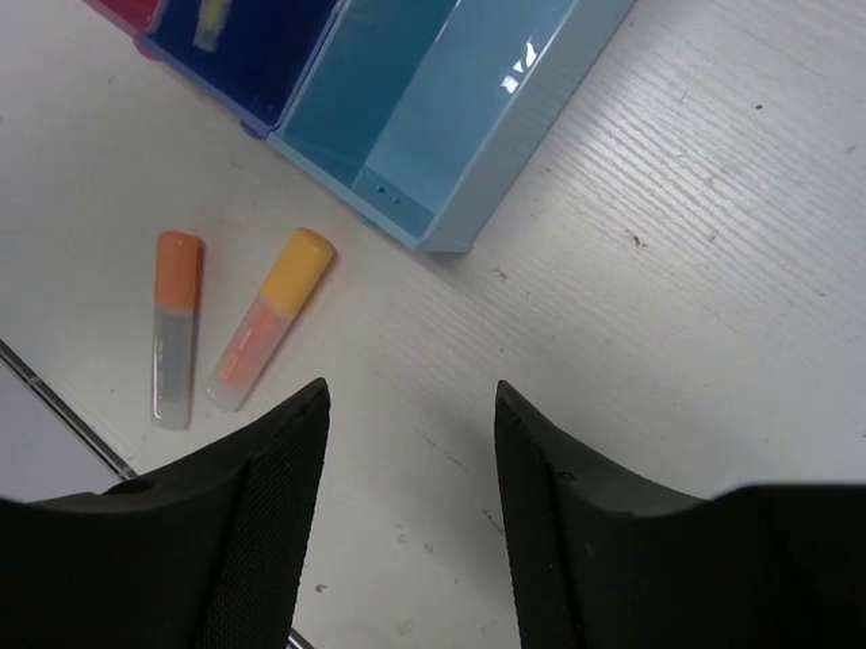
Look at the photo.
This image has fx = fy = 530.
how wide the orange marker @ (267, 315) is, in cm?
It measures about 2.4 centimeters.

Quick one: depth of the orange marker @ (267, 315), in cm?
Somewhere near 28.1 centimeters.

